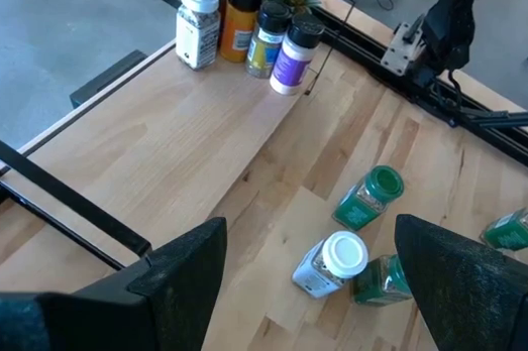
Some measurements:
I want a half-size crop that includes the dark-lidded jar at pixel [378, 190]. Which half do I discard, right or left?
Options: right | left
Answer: left
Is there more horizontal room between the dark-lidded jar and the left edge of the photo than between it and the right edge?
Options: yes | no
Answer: yes
